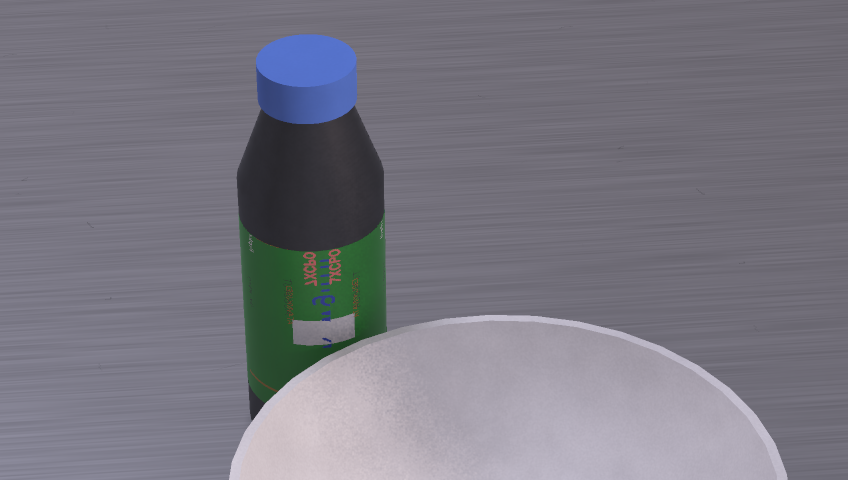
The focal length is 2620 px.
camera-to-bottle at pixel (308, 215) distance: 787 millimeters
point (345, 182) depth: 788 millimeters
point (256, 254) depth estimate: 804 millimeters
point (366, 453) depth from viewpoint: 811 millimeters
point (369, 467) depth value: 810 millimeters
